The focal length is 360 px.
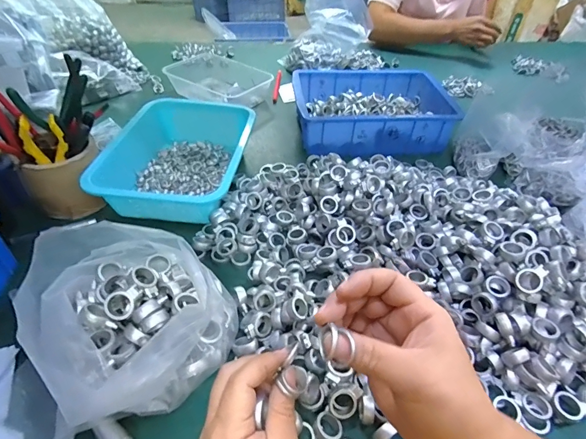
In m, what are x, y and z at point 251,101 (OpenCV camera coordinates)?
(-0.089, -0.258, 0.787)

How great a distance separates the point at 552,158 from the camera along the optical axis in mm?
566

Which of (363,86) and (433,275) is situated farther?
(363,86)

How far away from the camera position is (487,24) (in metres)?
0.91

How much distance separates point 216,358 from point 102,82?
67.7cm

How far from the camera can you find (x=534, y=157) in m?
0.57

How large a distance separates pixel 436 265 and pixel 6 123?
528 millimetres

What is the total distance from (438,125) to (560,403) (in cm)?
45.9

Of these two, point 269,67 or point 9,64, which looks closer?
point 9,64

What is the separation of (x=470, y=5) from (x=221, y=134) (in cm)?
102.6

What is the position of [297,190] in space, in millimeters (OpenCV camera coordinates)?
(8, -45, 557)

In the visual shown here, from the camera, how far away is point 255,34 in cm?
251.9

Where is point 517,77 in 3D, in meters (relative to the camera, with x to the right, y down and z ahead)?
(0.618, -0.391, 0.952)

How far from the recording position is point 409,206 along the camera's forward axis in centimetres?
49.4

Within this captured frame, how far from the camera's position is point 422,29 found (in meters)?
0.98

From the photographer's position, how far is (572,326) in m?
0.36

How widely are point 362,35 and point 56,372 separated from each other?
2.969 ft

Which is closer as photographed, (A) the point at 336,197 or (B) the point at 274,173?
(A) the point at 336,197

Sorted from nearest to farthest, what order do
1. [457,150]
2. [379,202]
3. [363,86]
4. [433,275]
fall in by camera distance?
[433,275] → [379,202] → [457,150] → [363,86]

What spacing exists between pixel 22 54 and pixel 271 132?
404 millimetres

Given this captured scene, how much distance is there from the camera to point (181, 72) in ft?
2.91

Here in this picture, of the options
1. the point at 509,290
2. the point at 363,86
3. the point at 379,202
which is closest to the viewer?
the point at 509,290

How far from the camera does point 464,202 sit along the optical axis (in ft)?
1.49
